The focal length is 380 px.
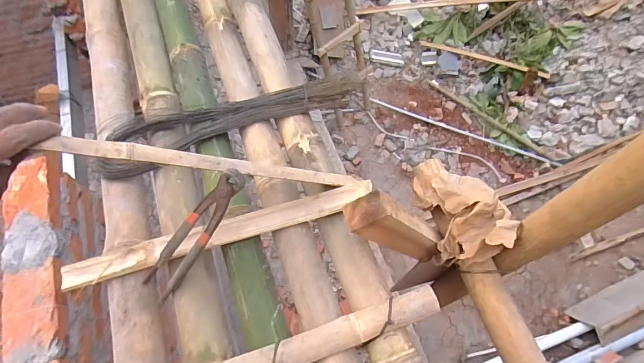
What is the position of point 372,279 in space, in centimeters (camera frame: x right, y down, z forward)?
(6.8, 13.3, 52.2)

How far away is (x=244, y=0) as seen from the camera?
2.475ft

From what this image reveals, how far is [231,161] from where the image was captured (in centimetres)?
47.8

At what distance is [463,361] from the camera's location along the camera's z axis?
2.528 meters

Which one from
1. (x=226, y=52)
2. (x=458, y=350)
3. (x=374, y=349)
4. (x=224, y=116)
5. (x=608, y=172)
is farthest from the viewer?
(x=458, y=350)

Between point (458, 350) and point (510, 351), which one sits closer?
point (510, 351)

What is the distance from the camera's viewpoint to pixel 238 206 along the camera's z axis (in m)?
0.574

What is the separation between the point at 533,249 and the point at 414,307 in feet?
0.717

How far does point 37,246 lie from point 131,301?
290 mm

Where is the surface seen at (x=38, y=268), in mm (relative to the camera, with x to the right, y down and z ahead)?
(-484, 148, 656)

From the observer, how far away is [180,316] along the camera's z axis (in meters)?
0.513

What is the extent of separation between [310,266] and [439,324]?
7.693 ft

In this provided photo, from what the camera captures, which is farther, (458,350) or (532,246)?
(458,350)

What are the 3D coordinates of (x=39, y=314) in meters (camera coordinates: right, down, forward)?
(-0.461, 0.216, 0.628)

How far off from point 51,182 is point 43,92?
535 millimetres

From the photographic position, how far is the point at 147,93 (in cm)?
66.7

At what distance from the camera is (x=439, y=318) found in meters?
2.563

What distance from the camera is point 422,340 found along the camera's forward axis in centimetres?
256.0

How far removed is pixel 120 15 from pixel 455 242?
0.777 meters

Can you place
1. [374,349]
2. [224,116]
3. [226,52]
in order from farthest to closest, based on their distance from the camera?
[226,52], [224,116], [374,349]

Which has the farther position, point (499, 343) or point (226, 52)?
point (226, 52)

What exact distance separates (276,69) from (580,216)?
20.03 inches

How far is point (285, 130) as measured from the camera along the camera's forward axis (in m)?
0.645
